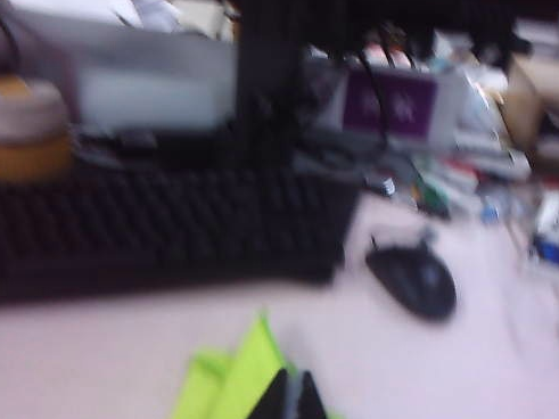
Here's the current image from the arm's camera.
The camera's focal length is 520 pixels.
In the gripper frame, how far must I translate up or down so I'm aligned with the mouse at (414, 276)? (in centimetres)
down by 24.2

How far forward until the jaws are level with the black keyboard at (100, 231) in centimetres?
31.4

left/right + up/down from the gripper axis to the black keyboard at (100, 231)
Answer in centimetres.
left by 21.2, down by 19.5

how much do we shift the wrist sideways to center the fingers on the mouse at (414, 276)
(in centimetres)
right by 7.2

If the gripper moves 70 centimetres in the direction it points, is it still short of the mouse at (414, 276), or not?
no

